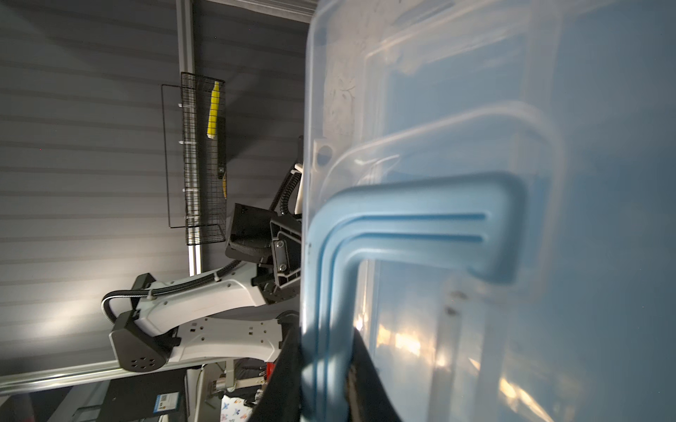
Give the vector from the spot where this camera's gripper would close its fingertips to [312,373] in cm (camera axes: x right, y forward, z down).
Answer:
(-0.3, -2.6, -0.5)

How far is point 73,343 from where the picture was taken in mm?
692

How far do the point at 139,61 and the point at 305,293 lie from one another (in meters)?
0.799

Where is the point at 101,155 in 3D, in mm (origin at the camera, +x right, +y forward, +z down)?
(-590, 624, -124)

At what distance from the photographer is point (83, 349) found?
2.300 feet

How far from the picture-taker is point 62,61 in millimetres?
567

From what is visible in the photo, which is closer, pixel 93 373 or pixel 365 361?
pixel 365 361

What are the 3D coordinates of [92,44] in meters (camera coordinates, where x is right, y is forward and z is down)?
(-0.568, 0.574, -0.369)

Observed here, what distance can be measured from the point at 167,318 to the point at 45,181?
586mm

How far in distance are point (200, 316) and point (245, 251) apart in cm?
14.3

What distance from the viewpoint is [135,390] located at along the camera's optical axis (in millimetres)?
829

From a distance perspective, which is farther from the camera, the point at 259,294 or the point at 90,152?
the point at 90,152

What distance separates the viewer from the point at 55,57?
56.2 centimetres

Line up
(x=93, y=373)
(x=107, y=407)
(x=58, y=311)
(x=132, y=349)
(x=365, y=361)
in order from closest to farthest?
1. (x=365, y=361)
2. (x=132, y=349)
3. (x=58, y=311)
4. (x=93, y=373)
5. (x=107, y=407)

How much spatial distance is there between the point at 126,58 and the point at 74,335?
747 mm

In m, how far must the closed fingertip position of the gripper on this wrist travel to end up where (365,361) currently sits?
0.030

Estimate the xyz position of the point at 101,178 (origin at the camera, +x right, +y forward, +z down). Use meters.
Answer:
(-0.601, 0.633, -0.069)

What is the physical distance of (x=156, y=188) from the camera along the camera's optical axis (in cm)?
67.2

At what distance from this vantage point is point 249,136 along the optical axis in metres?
0.706

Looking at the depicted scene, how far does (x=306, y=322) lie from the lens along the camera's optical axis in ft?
0.242

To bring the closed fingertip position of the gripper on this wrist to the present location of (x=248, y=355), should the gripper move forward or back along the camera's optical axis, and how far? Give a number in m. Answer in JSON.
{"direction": "forward", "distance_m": 0.353}

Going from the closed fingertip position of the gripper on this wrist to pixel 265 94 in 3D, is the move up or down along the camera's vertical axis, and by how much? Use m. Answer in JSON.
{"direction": "up", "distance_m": 0.356}

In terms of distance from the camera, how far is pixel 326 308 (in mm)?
71

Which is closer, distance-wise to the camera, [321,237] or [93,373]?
[321,237]

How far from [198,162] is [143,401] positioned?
807mm

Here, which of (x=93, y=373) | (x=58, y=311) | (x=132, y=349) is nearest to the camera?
(x=132, y=349)

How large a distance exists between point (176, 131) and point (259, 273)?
51.8 cm
